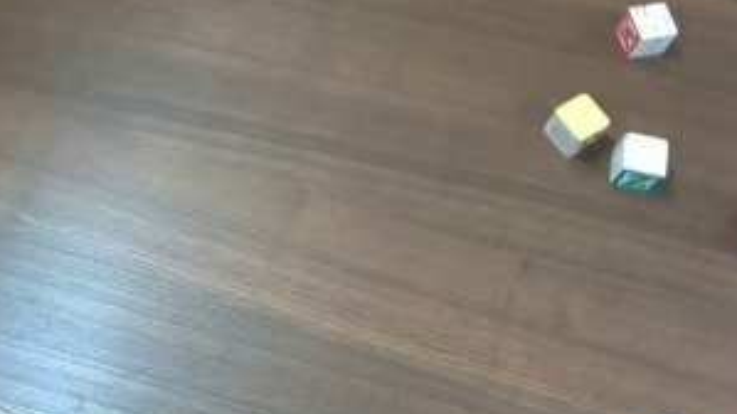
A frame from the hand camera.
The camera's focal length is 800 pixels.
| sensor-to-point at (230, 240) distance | 0.587 m. |
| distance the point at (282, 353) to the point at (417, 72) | 0.253 m. |
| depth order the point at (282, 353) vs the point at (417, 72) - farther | The point at (417, 72). |
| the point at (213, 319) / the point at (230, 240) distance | 0.061 m. |
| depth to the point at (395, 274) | 0.589 m. |
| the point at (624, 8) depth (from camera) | 0.698 m. |
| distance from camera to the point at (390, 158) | 0.625 m. |
